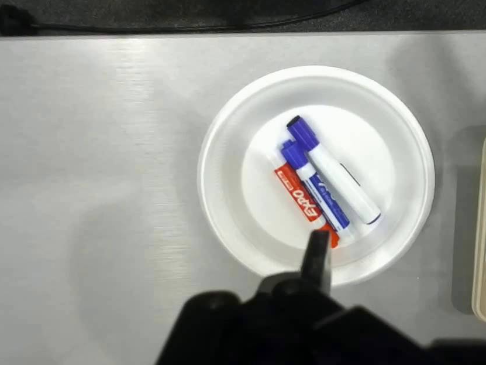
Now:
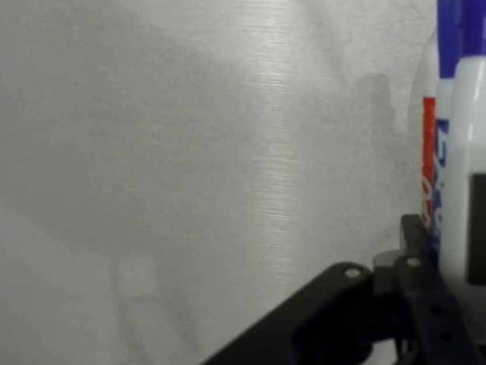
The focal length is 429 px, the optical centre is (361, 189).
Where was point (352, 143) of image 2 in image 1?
[138, 235]
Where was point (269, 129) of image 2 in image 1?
[82, 234]
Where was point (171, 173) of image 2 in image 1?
[18, 270]
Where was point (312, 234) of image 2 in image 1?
[127, 292]
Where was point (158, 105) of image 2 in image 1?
[0, 229]
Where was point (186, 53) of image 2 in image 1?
[14, 197]
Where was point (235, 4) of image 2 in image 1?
[42, 166]
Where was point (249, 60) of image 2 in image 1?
[59, 196]
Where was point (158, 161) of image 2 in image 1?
[7, 264]
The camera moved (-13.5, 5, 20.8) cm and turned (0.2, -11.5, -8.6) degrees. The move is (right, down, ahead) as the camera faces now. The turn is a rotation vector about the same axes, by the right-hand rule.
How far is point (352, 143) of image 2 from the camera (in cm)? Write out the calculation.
In image 1: (138, 235)
Lens distortion: small
Without the rotation = (138, 235) rotated by (-0.2, 11.5, 8.6) degrees = (234, 208)
Disparity in x = 234 − 352 = -118 px
Pixels from centre = 234 − 361 = -127 px
Depth = (focal length × move right − pixels from centre × move ahead) ÷ disparity = (429 × (-13.5) − (-127) × 20.8) ÷ (-118) = (-5791.5 − (-2641.6)) ÷ (-118) = -3149.9 ÷ (-118) = 26.7 cm
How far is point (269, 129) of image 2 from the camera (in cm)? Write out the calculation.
In image 1: (82, 234)
Lens distortion: small
Without the rotation = (82, 234) rotated by (-0.2, 11.5, 8.6) degrees = (188, 199)
Disparity in x = 188 − 269 = -81 px
Pixels from centre = 188 − 361 = -173 px
Depth = (focal length × move right − pixels from centre × move ahead) ÷ disparity = (429 × (-13.5) − (-173) × 20.8) ÷ (-81) = (-5791.5 − (-3598.4)) ÷ (-81) = -2193.1 ÷ (-81) = 27.1 cm
